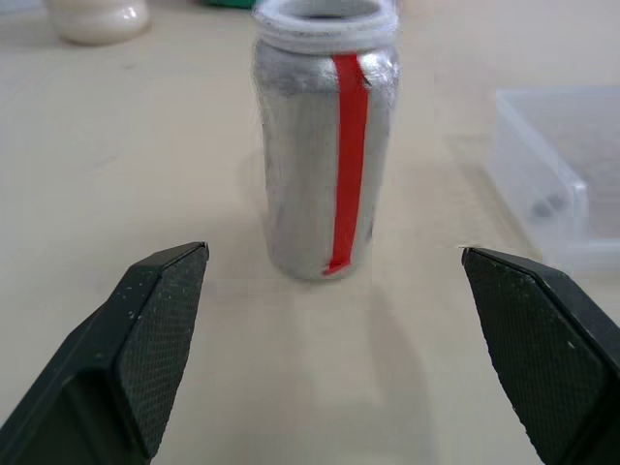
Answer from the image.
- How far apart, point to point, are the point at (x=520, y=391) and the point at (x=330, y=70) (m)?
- About 0.101 m
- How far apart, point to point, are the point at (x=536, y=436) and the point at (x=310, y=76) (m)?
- About 0.109 m
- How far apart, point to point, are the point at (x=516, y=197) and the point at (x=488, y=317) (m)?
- About 0.150 m
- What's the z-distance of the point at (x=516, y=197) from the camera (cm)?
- About 21.4 cm
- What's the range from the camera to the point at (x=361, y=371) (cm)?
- About 15.0 cm
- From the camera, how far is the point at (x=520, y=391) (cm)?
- About 7.7 cm
